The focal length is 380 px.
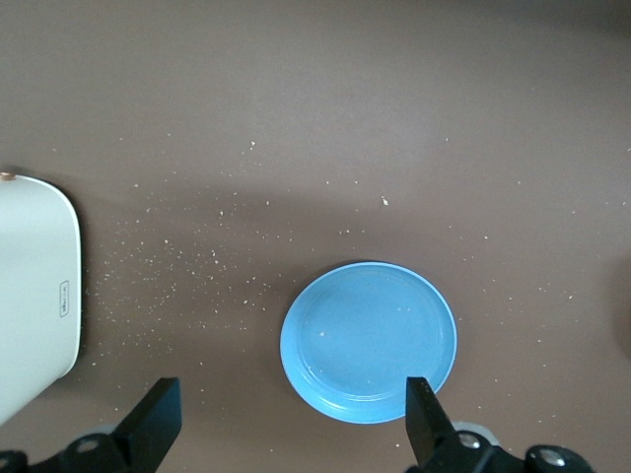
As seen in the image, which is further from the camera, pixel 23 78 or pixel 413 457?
pixel 413 457

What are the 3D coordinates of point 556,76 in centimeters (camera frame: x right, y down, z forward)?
(24.8, -17.1, 39.5)

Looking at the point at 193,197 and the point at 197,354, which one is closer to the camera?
the point at 193,197

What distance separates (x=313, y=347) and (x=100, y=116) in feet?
1.11

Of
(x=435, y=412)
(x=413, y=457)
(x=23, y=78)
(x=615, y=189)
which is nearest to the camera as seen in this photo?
(x=435, y=412)

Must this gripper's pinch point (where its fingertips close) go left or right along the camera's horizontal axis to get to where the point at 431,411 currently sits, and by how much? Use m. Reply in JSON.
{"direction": "right", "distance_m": 0.046}

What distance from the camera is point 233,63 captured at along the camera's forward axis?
0.39 m

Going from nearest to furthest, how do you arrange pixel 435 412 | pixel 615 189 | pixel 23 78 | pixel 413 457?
1. pixel 435 412
2. pixel 23 78
3. pixel 615 189
4. pixel 413 457

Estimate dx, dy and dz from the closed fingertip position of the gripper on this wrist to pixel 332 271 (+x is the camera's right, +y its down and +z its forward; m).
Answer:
(0.025, -0.030, 0.242)

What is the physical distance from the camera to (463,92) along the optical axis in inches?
15.59

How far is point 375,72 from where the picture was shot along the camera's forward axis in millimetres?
390

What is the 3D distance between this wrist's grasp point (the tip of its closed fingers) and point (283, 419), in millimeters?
350

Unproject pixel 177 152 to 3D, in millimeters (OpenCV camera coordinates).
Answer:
(-149, -93, 402)

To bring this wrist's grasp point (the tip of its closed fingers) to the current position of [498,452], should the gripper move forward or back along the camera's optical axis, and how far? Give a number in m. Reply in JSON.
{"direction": "back", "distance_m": 0.063}

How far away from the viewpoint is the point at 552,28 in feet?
1.26

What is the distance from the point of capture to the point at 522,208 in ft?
1.39

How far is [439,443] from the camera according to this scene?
0.363 ft

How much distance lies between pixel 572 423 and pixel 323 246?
0.40 metres

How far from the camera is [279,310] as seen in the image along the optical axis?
44.3 cm

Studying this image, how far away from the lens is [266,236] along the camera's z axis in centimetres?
42.4

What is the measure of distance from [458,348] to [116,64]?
489 millimetres

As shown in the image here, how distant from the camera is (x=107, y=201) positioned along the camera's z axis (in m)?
0.41

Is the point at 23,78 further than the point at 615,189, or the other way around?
the point at 615,189

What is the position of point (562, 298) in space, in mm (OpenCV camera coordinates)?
(288, 68, 448)

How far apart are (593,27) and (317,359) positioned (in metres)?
0.46

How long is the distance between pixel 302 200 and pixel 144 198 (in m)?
0.17

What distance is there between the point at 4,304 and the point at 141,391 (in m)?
0.20
